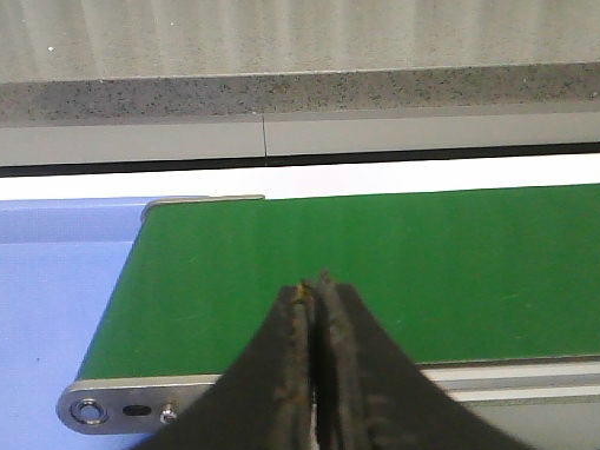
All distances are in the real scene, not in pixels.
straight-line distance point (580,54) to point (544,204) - 24.9 cm
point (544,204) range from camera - 35.7 cm
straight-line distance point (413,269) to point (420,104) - 27.3 cm
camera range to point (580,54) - 52.7 cm
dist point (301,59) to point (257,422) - 51.7 cm
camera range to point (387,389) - 7.8 cm
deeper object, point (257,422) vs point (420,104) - point (420,104)
